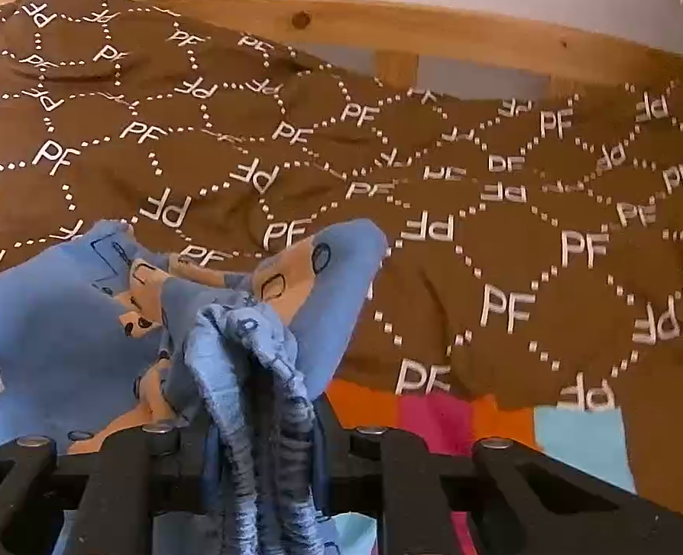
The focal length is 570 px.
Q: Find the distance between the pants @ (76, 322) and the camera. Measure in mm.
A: Around 221 mm
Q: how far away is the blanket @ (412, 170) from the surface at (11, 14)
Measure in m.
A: Around 0.420 m
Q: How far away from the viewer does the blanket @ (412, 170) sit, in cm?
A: Around 46.0 cm
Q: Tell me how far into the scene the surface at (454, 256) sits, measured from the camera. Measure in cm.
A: Around 34.4 cm
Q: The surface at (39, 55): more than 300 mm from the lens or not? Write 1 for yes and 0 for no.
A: 1
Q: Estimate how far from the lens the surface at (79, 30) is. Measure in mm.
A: Around 490 mm
